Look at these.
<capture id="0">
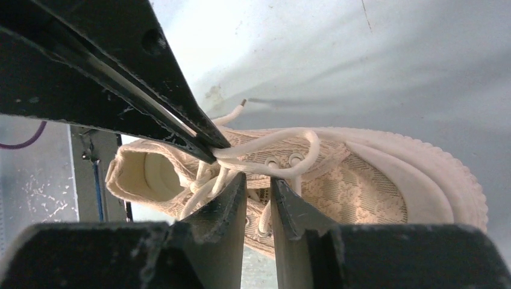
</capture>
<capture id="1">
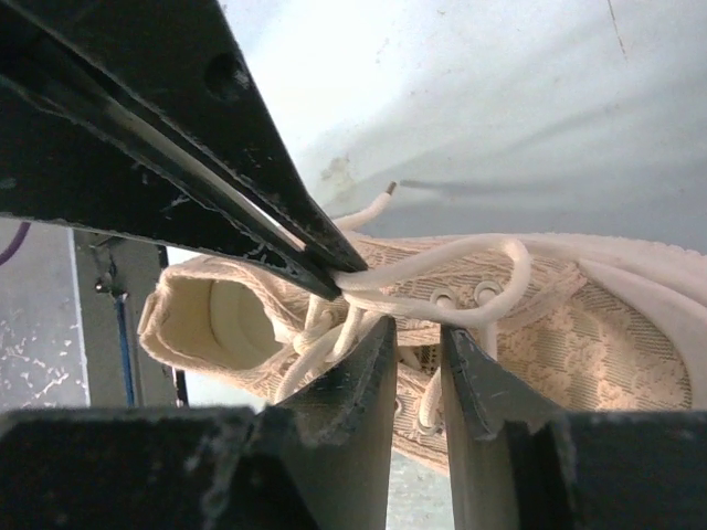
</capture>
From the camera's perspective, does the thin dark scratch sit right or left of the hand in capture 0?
right
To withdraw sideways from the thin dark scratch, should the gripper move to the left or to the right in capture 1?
left
